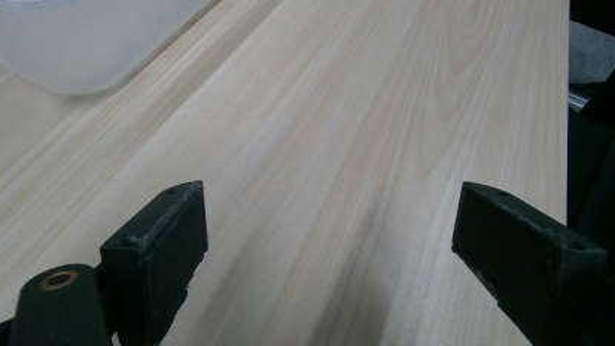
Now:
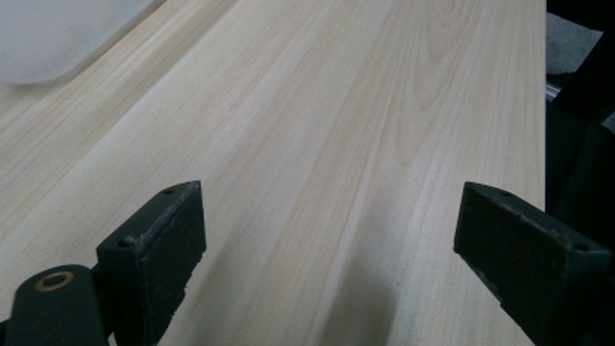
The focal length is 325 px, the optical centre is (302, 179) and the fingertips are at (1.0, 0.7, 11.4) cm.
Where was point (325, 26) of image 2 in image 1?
[349, 39]
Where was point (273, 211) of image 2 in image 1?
[300, 214]
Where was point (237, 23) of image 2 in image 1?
[266, 37]
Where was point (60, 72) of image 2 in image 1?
[107, 84]
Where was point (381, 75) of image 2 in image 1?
[403, 87]
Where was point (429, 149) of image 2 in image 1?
[450, 159]
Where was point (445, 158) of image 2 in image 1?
[466, 168]
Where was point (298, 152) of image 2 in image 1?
[324, 160]
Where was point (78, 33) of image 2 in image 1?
[125, 49]
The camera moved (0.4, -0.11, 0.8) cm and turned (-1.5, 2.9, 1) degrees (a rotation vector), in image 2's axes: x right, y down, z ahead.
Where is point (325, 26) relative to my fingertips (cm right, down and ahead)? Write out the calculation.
In image 1: (349, 39)
Lens distortion: small
With the camera's turn undone = (349, 39) rotated by (1.5, -2.9, -1) degrees = (330, 29)
Disparity in x = 330 - 325 = 5 px, too small to triangulate
Depth ≈ 18.8 cm
Right of the camera = (x - centre x) · depth / focal length = (325 - 302) · 18.8 / 325 = 1.3 cm
Down from the camera = (y - centre y) · depth / focal length = (26 - 179) · 18.8 / 325 = -8.9 cm
From the fingertips = (right, down, depth) - fingertips = (1.3, -8.9, 18.8) - (1.0, 0.7, 11.4) = (0.3, -9.6, 7.4) cm
Between the fingers? no
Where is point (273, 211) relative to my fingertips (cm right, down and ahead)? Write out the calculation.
In image 1: (300, 214)
Lens distortion: small
With the camera's turn undone = (300, 214) rotated by (1.5, -2.9, -1) degrees = (284, 206)
Disparity in x = 284 - 273 = 11 px
Pixels from centre = 284 - 302 = -18 px
Depth = (focal length · move right - pixels from centre · move ahead) / disparity = (325 · 0.4 - (-18) · 0.8) / 11 = (130 - (-14.4)) / 11 = 144.4 / 11 = 13.1 cm
Right of the camera = (x - centre x) · depth / focal length = (273 - 302) · 13.1 / 325 = -1.2 cm
Down from the camera = (y - centre y) · depth / focal length = (211 - 179) · 13.1 / 325 = 1.3 cm
From the fingertips = (right, down, depth) - fingertips = (-1.2, 1.3, 13.1) - (1.0, 0.7, 11.4) = (-2.2, 0.6, 1.7) cm
Between the fingers? no
